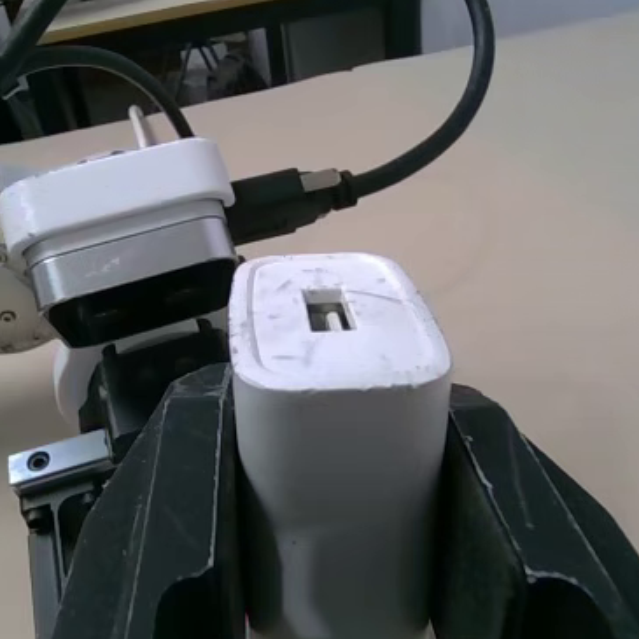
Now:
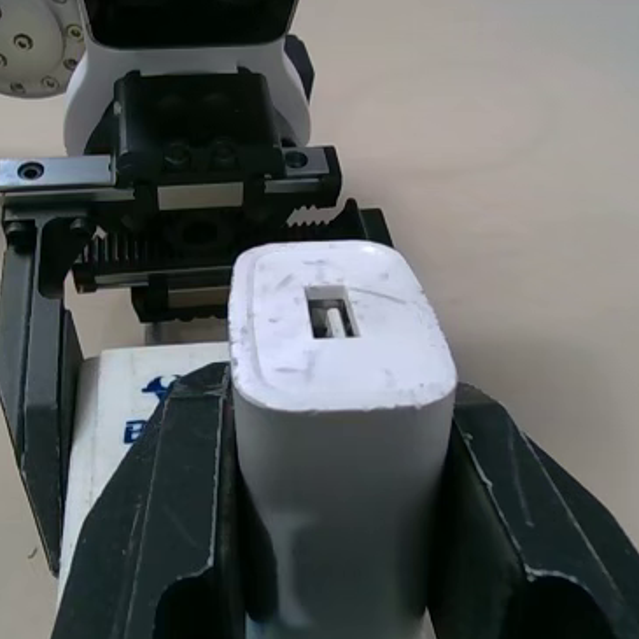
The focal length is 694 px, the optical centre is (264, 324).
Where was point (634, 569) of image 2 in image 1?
on the gripper
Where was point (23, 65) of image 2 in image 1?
[10, 332]
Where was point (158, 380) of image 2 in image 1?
hidden
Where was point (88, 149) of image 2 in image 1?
[83, 426]
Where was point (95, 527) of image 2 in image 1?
on the gripper
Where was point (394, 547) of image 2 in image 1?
on the gripper
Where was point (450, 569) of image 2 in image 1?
on the gripper
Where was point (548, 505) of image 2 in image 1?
on the gripper
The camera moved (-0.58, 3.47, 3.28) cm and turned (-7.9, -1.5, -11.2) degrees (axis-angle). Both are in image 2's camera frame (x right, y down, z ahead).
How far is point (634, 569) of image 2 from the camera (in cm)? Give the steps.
Match in image 1: it moves with the camera, so can't triangulate
Depth ~ 6.1 cm
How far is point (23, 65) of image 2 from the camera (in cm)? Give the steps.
Match in image 1: (10, 332)
Lens distortion: small
Corrected for the turn = (10, 332) rotated by (7.9, 1.5, 11.2) degrees = (40, 189)
Disparity in y = 189 - 65 = 124 px
Pixels from centre = 189 - 324 = -135 px
Depth = (focal length * move down - pixels from centre * move ahead) / disparity = (694 * 3.47 - (-135) * 3.28) / 124 = (2408.18 - (-442.8)) / 124 = 2850.98 / 124 = 23.0 cm
